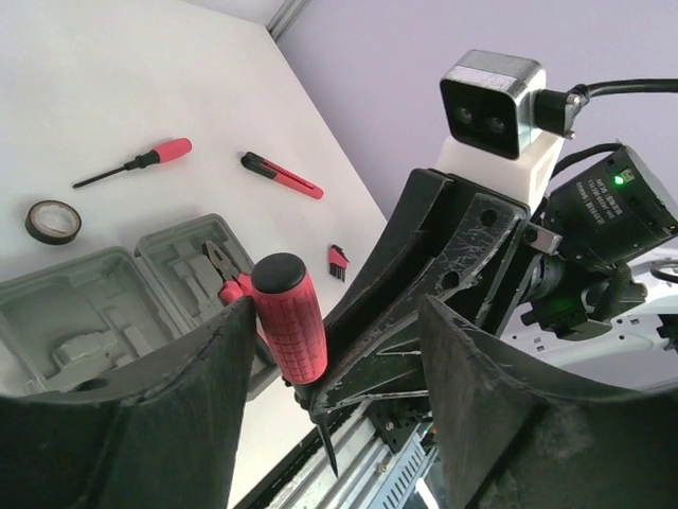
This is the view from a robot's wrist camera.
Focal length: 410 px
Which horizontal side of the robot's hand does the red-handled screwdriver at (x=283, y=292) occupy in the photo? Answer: left
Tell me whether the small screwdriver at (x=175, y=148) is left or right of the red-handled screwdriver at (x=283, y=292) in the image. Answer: left
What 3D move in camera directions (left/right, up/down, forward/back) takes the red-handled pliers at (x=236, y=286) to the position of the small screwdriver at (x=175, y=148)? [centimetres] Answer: left by 8.8 / up by 16.8 / forward by 4.1
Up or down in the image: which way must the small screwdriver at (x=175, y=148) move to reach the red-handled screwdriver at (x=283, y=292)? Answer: down
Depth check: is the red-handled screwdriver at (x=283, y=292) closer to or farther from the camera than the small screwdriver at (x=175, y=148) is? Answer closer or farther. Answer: closer
